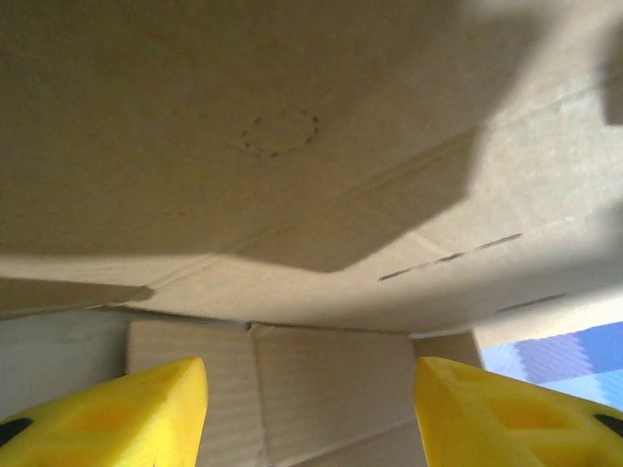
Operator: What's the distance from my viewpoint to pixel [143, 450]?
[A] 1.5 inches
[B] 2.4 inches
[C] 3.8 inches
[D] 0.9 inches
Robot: B
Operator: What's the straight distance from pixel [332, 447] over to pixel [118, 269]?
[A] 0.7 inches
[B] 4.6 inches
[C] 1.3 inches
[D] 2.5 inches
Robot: B
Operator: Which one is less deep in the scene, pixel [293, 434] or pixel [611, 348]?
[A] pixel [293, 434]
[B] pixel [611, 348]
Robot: A
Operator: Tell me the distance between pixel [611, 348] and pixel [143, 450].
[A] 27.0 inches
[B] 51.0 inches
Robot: A
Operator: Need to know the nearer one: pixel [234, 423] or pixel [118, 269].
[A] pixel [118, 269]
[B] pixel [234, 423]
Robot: A
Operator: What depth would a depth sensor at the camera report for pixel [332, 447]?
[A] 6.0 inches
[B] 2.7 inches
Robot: A
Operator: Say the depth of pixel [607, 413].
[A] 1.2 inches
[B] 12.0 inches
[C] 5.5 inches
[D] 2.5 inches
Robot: D
